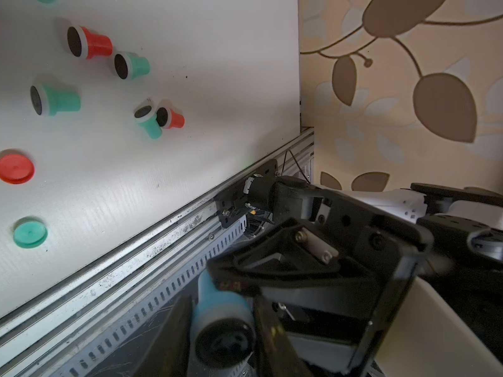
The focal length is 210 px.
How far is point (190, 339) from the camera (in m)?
0.076
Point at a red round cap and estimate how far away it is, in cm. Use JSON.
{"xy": [14, 168], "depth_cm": 19.7}
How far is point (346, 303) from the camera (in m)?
0.108
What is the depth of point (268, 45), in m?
0.414
